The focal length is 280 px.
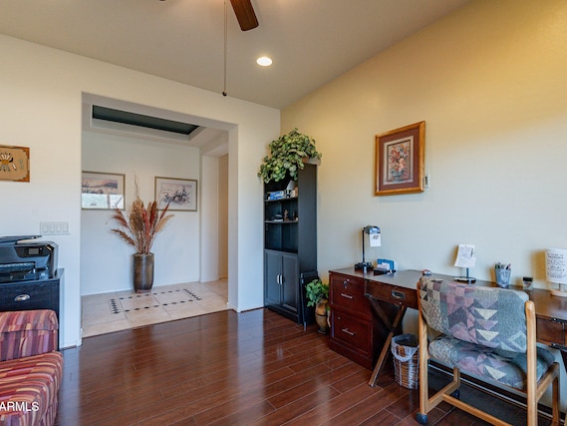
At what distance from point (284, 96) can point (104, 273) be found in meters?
4.06

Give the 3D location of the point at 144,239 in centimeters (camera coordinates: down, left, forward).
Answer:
(46, 236, 486)

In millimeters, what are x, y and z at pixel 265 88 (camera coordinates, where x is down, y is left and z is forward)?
(-1557, 225, 3555)

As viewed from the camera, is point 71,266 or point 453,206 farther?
point 71,266

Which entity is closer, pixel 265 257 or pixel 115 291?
pixel 265 257

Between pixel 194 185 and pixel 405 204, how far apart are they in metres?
4.15

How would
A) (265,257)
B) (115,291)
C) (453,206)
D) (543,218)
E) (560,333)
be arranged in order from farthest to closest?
(115,291)
(265,257)
(453,206)
(543,218)
(560,333)

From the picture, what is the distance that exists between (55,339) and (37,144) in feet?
6.25

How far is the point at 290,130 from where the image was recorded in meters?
4.09

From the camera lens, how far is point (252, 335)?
9.96 feet

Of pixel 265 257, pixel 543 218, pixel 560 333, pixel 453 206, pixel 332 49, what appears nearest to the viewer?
pixel 560 333

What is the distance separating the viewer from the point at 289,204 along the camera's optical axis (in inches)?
151

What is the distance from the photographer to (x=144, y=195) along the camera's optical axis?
5.10m

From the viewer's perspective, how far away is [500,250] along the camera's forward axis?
201cm

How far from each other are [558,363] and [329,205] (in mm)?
2308

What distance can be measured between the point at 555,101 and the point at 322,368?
98.9 inches

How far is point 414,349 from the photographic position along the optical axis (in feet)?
6.80

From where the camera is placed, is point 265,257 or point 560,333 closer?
point 560,333

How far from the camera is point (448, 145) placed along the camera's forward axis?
2.31 meters

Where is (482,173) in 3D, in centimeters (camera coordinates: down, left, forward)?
(-30, -148, 210)

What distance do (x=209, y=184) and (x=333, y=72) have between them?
332cm

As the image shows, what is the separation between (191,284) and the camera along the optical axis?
532cm

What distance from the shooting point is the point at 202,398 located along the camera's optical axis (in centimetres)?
199
